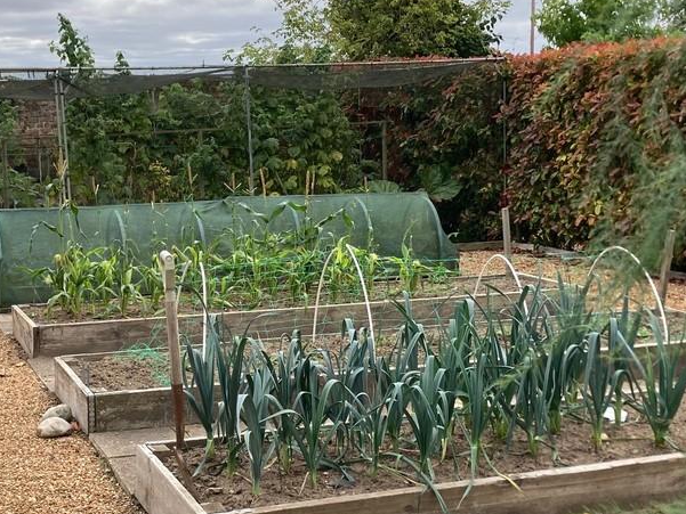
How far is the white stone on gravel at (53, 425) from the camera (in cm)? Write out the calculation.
Edge pixels: (36, 430), (72, 424)
Actual size ≈ 16.8 cm
Size in the image = √((72 − 36)² + (430 − 424)²) = 36 px
Focal length ≈ 1030 px
Depth = focal length × actual size / size in the image = 1030 × 16.8 / 36 = 480.7 cm
